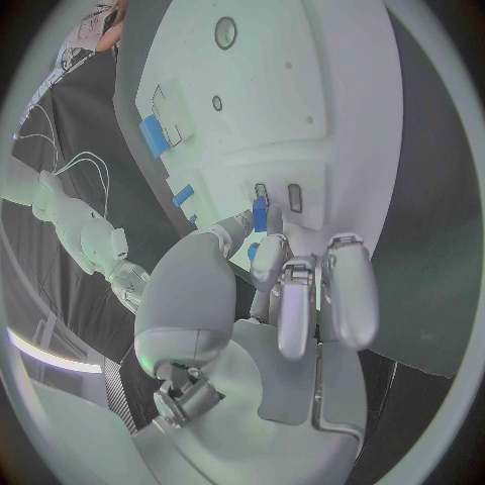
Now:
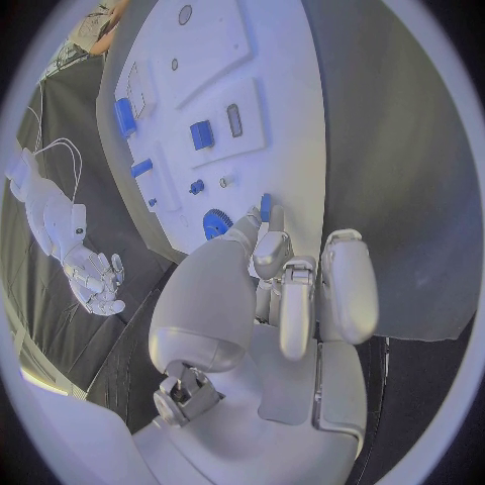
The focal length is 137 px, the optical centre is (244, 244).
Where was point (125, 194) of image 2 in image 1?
[157, 190]
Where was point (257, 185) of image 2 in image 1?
[306, 245]
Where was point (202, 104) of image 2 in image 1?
[256, 162]
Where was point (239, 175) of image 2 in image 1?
[291, 233]
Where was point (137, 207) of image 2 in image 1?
[171, 205]
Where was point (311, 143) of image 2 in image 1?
[363, 240]
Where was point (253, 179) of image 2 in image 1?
[303, 241]
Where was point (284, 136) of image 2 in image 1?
[340, 226]
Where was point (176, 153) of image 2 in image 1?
[221, 188]
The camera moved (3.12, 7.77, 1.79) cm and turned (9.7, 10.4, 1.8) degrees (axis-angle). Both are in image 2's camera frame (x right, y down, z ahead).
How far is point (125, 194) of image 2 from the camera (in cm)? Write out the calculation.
Match in image 1: (157, 190)
Lens distortion: too large to triangulate
Estimated depth: about 44.2 cm
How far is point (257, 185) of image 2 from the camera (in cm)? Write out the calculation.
Match in image 1: (306, 245)
Lens distortion: too large to triangulate
Estimated depth: about 14.3 cm
